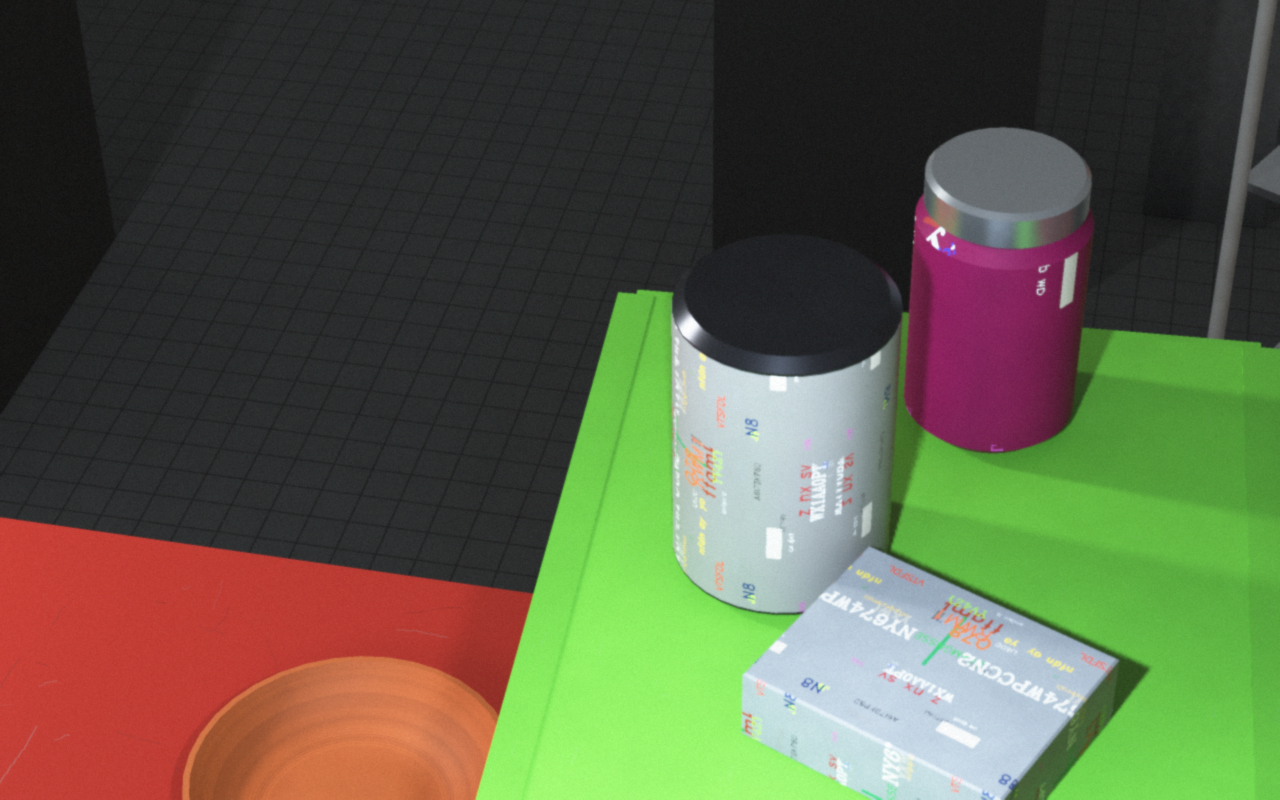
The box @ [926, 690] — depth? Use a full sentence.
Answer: The image puts the box @ [926, 690] at a depth of 32.1 inches.
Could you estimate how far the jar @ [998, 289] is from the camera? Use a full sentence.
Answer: Seen from the camera, the jar @ [998, 289] lies at a depth of 35.2 inches.
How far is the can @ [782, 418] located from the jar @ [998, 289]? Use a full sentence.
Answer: A straight line from the can @ [782, 418] to the jar @ [998, 289] would be 4.5 inches long.
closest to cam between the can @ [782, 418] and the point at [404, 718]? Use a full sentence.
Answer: Of the can @ [782, 418] and the point at [404, 718], nearest the camera position is the can @ [782, 418].
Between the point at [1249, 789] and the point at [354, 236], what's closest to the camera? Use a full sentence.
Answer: Comparing the point at [1249, 789] and the point at [354, 236], the smaller distance from the camera belongs to the point at [1249, 789].
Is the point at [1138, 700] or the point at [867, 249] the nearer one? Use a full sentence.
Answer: Of the point at [1138, 700] and the point at [867, 249], the lower depth value goes to the point at [1138, 700].
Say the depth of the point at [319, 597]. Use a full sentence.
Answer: The image puts the point at [319, 597] at a depth of 52.1 inches.
